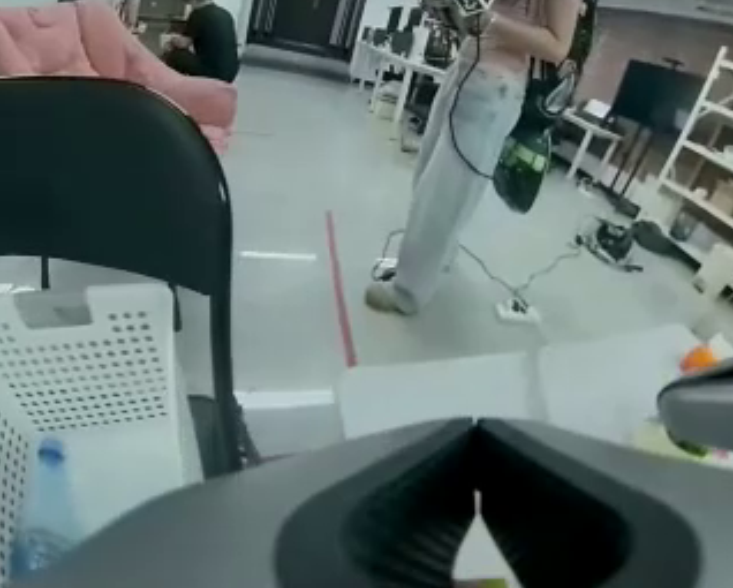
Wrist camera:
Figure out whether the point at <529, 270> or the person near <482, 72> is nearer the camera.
Should be the person near <482, 72>.
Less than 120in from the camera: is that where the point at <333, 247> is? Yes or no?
Yes.
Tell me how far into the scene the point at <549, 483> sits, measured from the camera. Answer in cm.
Looks like 6.7cm.
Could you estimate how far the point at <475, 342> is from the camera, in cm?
It's 124.0cm away.
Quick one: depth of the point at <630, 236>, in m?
2.028m from the camera.
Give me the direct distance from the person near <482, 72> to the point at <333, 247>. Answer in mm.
About 976mm.
